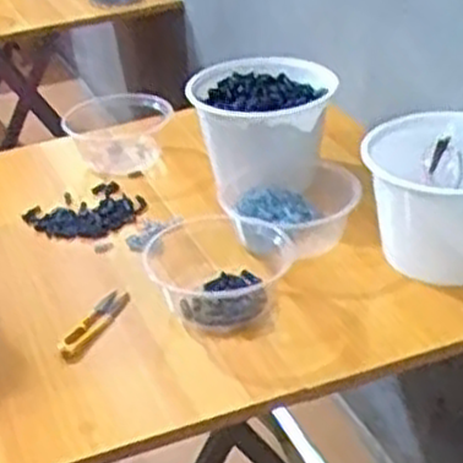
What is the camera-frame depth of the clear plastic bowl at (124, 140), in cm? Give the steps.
Opposite edges: (62, 116), (171, 116)
Real size across the line of sight ~ 14.4 cm
Size in pixels = 171 - 62 = 109 px
Focal length ~ 900 px
Distance = focal length * real size / size in pixels = 900 * 14.4 / 109 = 118.9 cm
